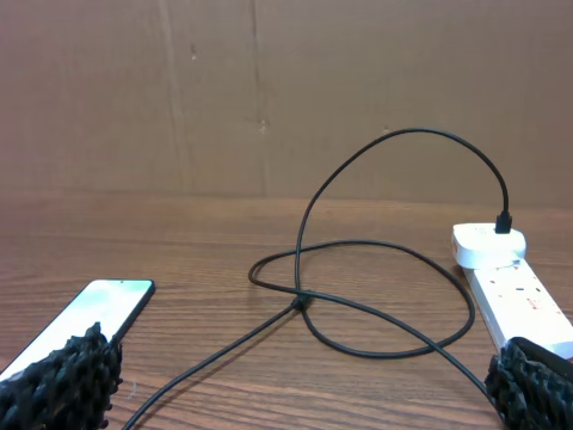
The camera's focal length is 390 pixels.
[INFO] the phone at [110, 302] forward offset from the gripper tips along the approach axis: 25 centimeters
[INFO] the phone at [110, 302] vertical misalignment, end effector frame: 18 centimeters down
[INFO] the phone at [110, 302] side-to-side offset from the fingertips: 21 centimeters to the left
